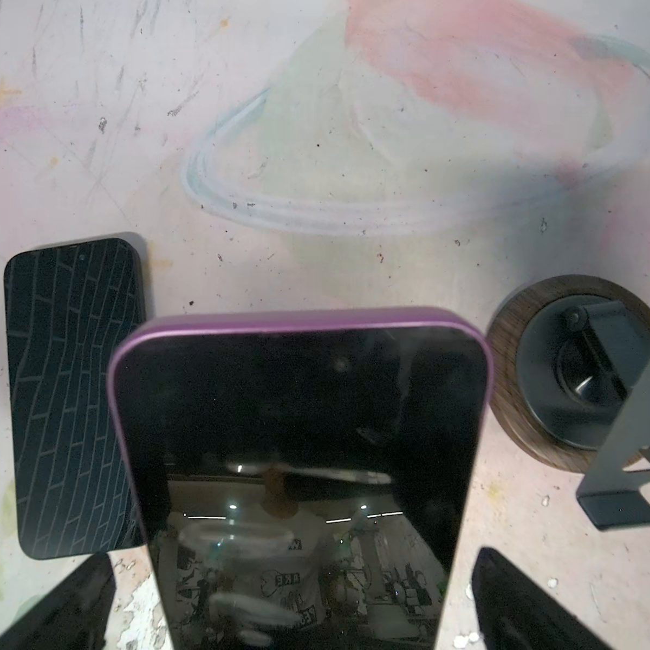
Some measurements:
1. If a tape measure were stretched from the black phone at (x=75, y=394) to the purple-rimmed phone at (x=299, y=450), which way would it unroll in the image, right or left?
right
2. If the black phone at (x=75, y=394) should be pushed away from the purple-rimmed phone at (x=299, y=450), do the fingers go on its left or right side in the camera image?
right
